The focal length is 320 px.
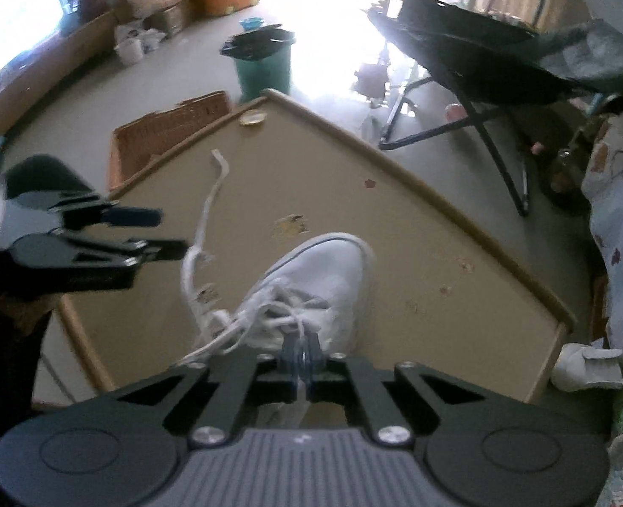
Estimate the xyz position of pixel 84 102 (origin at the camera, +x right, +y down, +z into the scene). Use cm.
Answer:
(-118.7, -81.9, 120.3)

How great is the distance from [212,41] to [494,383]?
6.362 feet

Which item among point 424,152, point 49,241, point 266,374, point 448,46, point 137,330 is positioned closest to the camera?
point 266,374

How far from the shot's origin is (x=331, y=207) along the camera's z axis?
1.029ft

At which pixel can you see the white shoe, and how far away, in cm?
[326,279], 21.4 cm

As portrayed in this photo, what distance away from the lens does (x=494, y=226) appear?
2.813 ft

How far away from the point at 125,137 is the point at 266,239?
31.84 inches

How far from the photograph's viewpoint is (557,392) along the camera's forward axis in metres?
0.402

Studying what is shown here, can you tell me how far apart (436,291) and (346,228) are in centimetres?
10.4

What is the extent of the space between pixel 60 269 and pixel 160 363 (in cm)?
12.9

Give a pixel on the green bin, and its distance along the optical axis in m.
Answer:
(263, 66), 0.931 m

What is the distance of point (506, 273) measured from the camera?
283mm

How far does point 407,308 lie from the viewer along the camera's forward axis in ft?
0.866

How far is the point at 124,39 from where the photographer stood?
1309 millimetres

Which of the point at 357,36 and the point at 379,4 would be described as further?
the point at 379,4

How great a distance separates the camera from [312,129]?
37.3 cm

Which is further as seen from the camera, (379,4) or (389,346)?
(379,4)

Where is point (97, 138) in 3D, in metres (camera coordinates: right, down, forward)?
(-0.896, -0.498, 1.048)

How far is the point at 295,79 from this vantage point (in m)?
1.220
